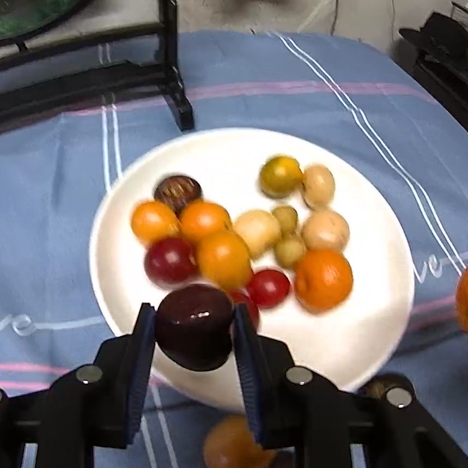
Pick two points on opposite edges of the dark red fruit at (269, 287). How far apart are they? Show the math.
Actual size ~ 2.8 cm
Endpoints: (255, 272), (282, 302)
Size in pixels = sqrt((282 - 255)**2 + (302 - 272)**2) = 40 px
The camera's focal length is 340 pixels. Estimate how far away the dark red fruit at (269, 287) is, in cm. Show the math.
Depth = focal length * actual size / size in pixels = 340 * 2.8 / 40 = 23.8 cm
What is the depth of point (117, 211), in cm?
26.3
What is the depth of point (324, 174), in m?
0.273
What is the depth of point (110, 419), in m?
0.067
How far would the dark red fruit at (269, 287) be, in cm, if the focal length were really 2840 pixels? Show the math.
Depth = focal length * actual size / size in pixels = 2840 * 2.8 / 40 = 198.8 cm
